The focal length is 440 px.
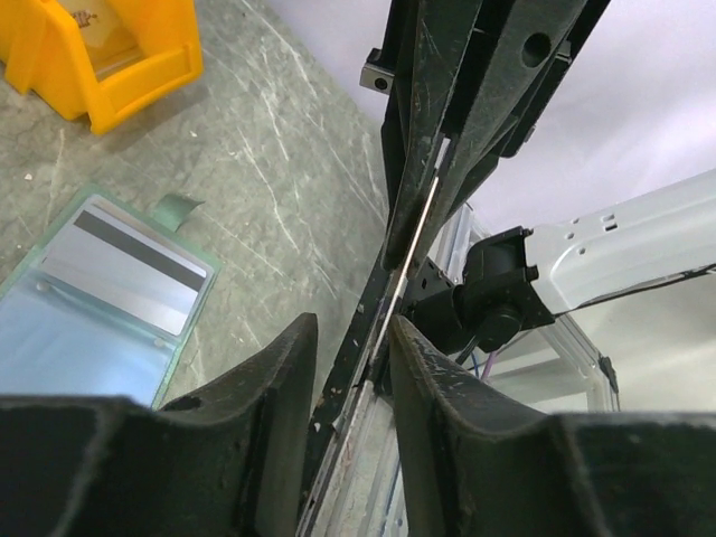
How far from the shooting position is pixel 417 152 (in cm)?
14.1

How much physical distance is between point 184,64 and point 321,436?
31.8 cm

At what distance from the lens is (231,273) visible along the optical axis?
34.2 cm

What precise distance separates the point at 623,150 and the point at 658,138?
39mm

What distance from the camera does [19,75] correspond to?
273mm

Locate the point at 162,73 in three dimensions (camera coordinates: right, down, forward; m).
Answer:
(-0.144, -0.147, 0.322)

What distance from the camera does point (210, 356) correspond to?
304mm

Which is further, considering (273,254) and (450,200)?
(273,254)

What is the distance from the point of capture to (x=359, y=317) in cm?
44.6

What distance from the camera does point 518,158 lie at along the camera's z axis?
2.038 ft

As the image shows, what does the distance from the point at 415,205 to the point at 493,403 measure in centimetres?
8.2

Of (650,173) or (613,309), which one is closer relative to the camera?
(650,173)

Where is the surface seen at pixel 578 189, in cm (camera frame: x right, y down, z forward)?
(31.9, -11.7, 62.5)

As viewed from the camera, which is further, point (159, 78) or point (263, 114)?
point (263, 114)

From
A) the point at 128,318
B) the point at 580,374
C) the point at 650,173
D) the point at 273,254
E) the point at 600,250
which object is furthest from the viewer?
the point at 580,374

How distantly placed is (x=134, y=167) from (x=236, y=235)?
0.089 meters

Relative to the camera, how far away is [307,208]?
1.419ft

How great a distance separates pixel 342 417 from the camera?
1.224ft

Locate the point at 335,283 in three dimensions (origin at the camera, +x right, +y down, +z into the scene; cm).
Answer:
(-2.1, 1.2, 41.8)

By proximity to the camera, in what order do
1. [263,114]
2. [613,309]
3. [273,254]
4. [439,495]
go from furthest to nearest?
[613,309], [263,114], [273,254], [439,495]

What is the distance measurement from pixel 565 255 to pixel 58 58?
14.32 inches

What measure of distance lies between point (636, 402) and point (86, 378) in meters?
1.218

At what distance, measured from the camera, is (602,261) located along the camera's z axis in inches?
12.56
